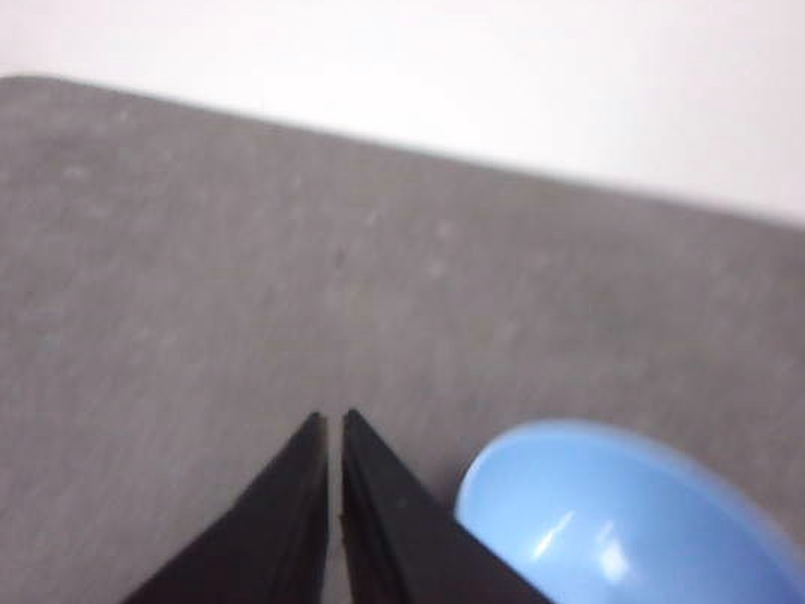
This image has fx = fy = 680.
Query: In order to align with the blue bowl seen at (633, 523), should the arm translate left or right?
Result: right
Query: The blue bowl seen at (633, 523) — how far ahead of the fingertips along the approach axis (cm)? Number only.
Result: 14.2
Query: What is the up/down distance the TCP must travel in the tool frame to align with the blue bowl seen at (633, 523) (cm)? Number only. Use signs: + is up.
Result: -14.3
